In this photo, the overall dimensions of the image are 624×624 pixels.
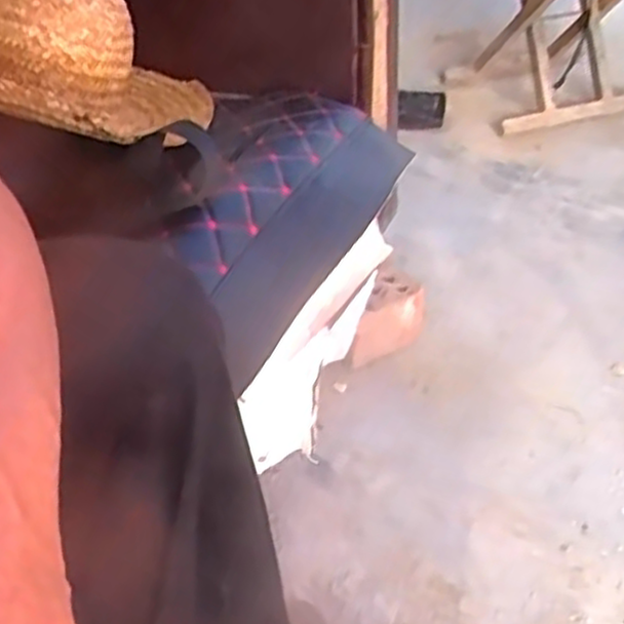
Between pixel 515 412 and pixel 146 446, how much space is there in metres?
0.697

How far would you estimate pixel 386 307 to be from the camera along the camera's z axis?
40.28 inches

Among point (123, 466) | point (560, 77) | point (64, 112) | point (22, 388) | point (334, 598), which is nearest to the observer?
point (22, 388)

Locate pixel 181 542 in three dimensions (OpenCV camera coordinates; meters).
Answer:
(-0.073, 0.128, 0.422)

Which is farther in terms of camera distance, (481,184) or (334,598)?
(481,184)

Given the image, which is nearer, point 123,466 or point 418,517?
point 123,466

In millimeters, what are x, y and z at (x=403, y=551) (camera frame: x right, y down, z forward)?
(98, 259, 848)

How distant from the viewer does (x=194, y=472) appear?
0.410 m

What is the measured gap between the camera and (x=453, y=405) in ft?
3.337

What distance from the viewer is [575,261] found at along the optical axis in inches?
47.37

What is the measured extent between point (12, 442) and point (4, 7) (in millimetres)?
619

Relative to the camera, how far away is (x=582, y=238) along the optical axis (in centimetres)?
128.2

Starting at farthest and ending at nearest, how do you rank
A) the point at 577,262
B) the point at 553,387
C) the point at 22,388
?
the point at 577,262 > the point at 553,387 > the point at 22,388

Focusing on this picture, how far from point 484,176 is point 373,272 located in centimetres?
58.3

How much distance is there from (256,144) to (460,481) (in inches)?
17.68

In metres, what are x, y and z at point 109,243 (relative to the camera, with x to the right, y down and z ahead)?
(-0.108, -0.036, 0.411)

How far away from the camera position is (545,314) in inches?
43.76

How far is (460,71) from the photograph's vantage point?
1658 mm

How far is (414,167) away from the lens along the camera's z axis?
4.752 ft

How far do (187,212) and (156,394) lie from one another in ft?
1.133

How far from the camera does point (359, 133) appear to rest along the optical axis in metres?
0.831

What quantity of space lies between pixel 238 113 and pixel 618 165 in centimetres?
79.7
